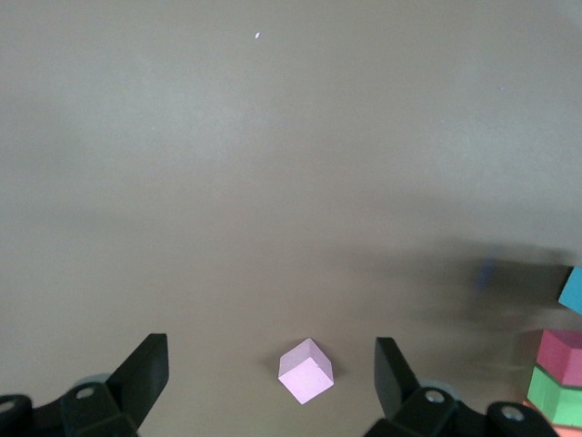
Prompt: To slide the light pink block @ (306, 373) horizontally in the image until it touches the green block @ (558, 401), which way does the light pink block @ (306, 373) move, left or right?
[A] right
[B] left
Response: [A] right

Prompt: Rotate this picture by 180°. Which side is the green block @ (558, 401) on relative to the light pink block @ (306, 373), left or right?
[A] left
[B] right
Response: [A] left

